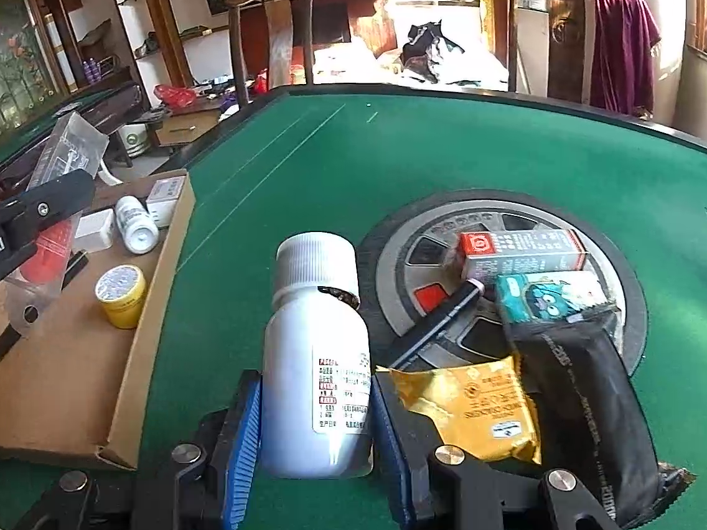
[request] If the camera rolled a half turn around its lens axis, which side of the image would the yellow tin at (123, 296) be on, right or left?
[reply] right
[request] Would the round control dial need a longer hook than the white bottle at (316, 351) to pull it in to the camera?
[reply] yes
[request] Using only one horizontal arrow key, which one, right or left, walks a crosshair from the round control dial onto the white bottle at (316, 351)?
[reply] left
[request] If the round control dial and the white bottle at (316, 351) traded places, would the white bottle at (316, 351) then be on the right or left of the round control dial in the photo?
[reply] right
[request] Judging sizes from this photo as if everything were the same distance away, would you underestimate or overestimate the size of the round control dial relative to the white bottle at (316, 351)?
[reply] underestimate
